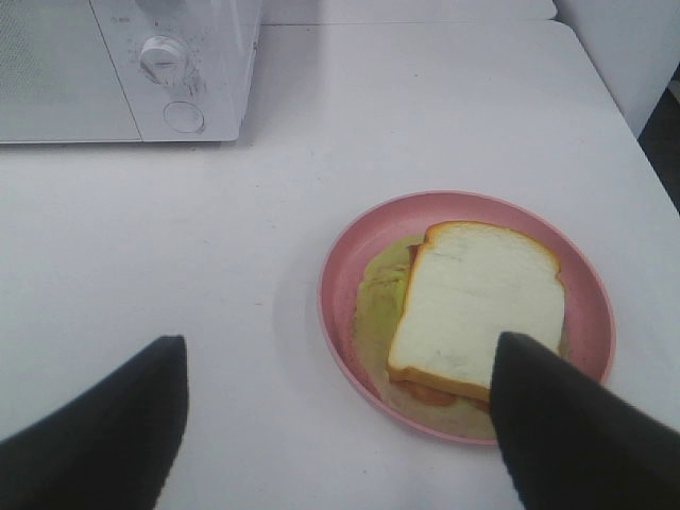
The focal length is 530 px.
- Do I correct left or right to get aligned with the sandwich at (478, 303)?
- right
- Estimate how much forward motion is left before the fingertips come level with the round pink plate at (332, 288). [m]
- 0.261 m
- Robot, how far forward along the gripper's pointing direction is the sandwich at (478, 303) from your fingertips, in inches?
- 8.4 in
